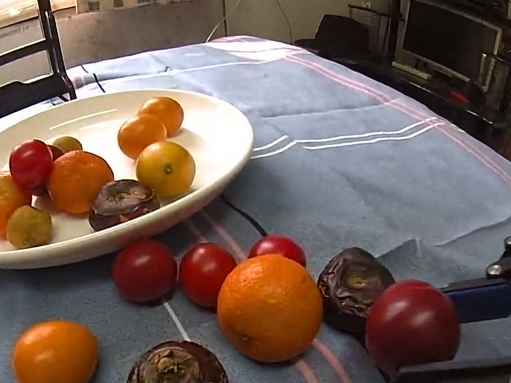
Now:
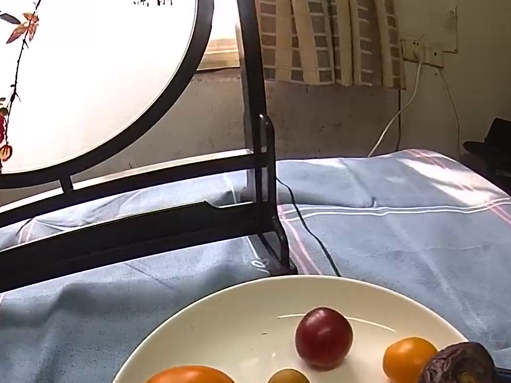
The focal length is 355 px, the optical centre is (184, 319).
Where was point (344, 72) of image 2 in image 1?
out of view
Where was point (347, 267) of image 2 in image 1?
hidden
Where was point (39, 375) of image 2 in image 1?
out of view
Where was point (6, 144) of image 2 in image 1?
out of view
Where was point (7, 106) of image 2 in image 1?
out of view
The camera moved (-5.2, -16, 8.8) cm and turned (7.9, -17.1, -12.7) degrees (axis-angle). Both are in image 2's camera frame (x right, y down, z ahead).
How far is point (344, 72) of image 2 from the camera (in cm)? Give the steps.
In image 1: out of view, so can't triangulate
Depth by eye: about 63.0 cm
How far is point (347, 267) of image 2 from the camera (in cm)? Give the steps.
In image 1: hidden, so can't triangulate
Depth by eye: about 31.1 cm
